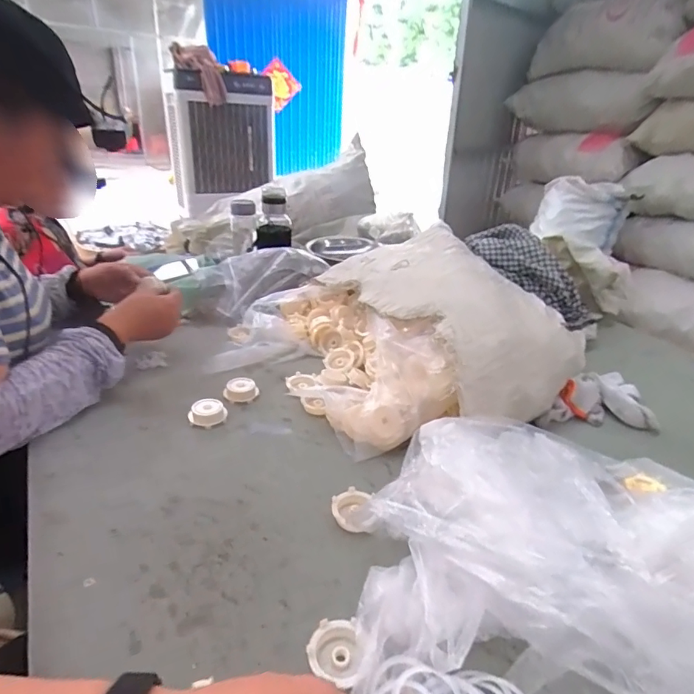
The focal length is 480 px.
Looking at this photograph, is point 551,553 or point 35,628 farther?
point 35,628

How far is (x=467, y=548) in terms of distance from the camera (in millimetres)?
367

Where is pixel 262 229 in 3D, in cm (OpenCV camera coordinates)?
(-23.0, -31.7, 128.6)

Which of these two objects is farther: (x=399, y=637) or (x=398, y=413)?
(x=398, y=413)

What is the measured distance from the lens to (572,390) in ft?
2.46

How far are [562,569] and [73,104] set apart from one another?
857mm

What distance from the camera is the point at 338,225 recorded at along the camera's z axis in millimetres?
1915

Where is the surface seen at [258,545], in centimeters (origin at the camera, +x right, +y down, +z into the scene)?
(-9.5, 21.3, 51.2)

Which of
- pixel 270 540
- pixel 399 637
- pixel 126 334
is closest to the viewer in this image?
pixel 399 637

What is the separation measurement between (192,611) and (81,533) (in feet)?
0.55

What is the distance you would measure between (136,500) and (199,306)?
0.58 m

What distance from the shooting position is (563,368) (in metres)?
0.72

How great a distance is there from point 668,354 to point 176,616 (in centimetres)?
102.4

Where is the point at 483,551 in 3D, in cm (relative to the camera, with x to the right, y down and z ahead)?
(10.4, 15.6, 36.3)

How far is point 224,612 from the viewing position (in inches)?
17.42

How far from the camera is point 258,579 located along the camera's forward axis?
47.4cm

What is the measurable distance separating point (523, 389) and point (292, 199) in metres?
1.48

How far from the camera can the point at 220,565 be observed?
19.10 inches

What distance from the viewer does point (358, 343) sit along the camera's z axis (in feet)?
2.86

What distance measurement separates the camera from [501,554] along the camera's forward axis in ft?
1.18

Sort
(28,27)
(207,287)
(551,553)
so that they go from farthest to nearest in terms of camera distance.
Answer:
(207,287), (28,27), (551,553)

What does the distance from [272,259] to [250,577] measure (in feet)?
2.47
